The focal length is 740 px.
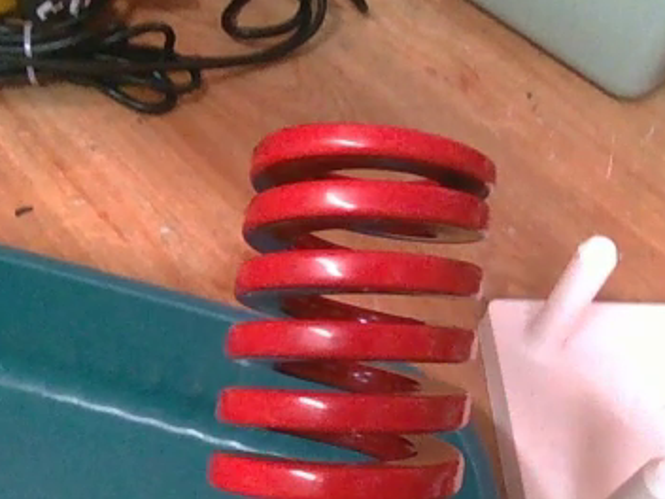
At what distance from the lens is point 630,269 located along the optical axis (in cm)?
34.4

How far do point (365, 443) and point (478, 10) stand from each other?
41.2cm

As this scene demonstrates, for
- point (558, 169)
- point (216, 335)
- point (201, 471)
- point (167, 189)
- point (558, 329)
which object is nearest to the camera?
point (216, 335)

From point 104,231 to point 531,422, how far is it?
0.644 feet

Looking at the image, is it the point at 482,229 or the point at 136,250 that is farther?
the point at 136,250

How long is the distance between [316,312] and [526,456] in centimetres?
19.1

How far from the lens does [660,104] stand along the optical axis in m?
0.423

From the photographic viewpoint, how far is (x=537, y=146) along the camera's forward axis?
0.389 m

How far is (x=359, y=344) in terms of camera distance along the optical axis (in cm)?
8.1

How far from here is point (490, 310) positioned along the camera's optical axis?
302mm

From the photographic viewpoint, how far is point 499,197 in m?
0.363

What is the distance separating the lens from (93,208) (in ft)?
1.084

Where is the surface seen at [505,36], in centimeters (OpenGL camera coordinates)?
(10.2, 12.5, -44.6)

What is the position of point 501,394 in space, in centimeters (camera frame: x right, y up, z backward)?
(6.5, -5.6, -28.1)

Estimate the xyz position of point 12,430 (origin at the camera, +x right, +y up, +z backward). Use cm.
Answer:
(-11.6, -6.5, -25.8)

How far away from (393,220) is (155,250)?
25.0 cm

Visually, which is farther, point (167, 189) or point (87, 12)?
point (87, 12)

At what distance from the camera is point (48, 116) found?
363 millimetres

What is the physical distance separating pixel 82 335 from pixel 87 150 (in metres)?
0.126

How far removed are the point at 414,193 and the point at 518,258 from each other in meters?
0.269

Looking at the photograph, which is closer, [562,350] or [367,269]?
[367,269]

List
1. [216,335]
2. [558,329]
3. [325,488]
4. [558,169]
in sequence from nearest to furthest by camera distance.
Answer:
1. [325,488]
2. [216,335]
3. [558,329]
4. [558,169]

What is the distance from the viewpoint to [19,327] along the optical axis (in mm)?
263
